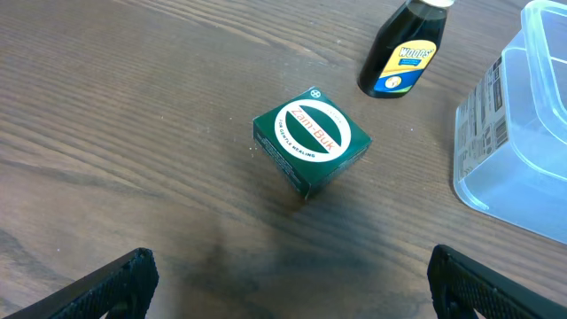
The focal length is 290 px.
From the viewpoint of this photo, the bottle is 22.1 cm away.
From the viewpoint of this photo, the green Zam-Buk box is 20.5 cm away.
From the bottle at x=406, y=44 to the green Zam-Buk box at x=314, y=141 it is 10.7 cm.
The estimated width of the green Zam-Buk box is 6.4 cm.
